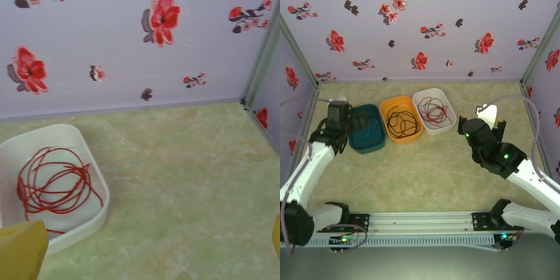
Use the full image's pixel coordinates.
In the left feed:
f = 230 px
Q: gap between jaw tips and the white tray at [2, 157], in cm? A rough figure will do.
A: ~45 centimeters.
